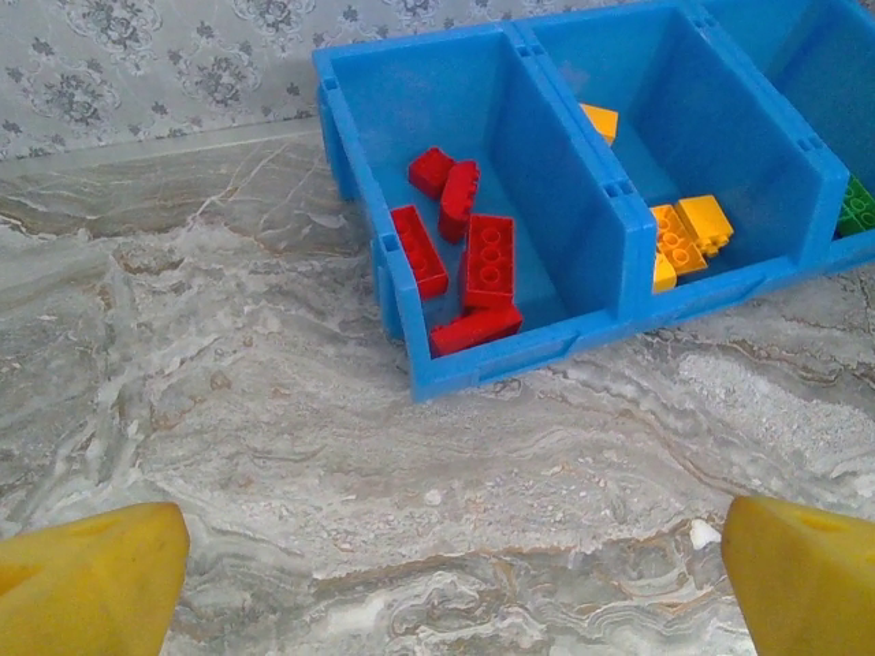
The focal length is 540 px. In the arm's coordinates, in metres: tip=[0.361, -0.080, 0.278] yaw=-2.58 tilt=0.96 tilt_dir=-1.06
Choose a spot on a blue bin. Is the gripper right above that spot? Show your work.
Blue bin: at (466, 92)
Spot straight below the gripper: (418, 601)
Error right in the image ≈ 0.026 m
Error up in the image ≈ 0.356 m
Image right, in the arm's axes = (cos(yaw), sin(yaw)) = (cos(-2.58), sin(-2.58)) = (-0.846, -0.533)
Image up, in the arm's axes = (-sin(yaw), cos(yaw)) = (0.533, -0.846)
Move = error right × image right + error up × image up = 0.026 × (-0.846, -0.533) + 0.356 × (0.533, -0.846) = (0.168, -0.315) m
New position = tip + move = (0.361, -0.080) + (0.168, -0.315) = (0.529, -0.395) m
Length of the move = √(0.168² + (-0.315)²) = 0.357 m
Lined up (within 0.02 m)? 0.357 ≥ 0.02, so no
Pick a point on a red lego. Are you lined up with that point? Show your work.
Red lego: at (429, 272)
Spot straight below the gripper: (418, 601)
Error right in the image ≈ 0.001 m
Error up in the image ≈ 0.205 m
Image right, in the arm's axes = (cos(yaw), sin(yaw)) = (cos(-2.58), sin(-2.58)) = (-0.846, -0.533)
Image up, in the arm's axes = (-sin(yaw), cos(yaw)) = (0.533, -0.846)
Move = error right × image right + error up × image up = 0.001 × (-0.846, -0.533) + 0.205 × (0.533, -0.846) = (0.108, -0.174) m
New position = tip + move = (0.361, -0.080) + (0.108, -0.174) = (0.469, -0.254) m
Length of the move = √(0.108² + (-0.174)²) = 0.205 m
Lined up (within 0.02 m)? 0.205 ≥ 0.02, so no
